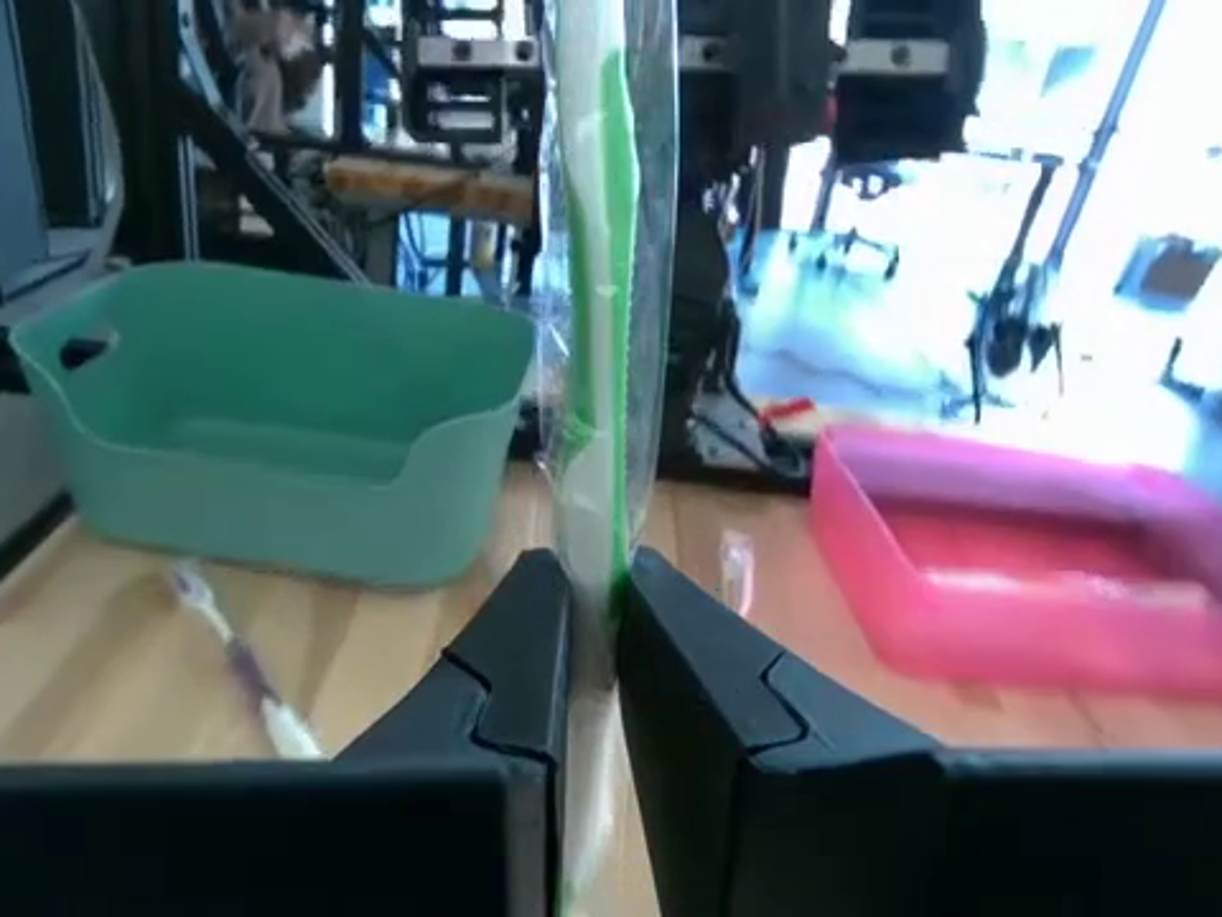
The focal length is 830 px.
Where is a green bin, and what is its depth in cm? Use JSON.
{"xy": [286, 416], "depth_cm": 59.2}
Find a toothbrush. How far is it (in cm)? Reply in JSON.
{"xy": [291, 737], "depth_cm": 35.7}
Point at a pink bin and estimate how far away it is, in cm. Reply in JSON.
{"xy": [943, 513], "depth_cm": 59.6}
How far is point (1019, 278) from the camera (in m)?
3.340
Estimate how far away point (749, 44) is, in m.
0.261
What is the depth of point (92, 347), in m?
0.502
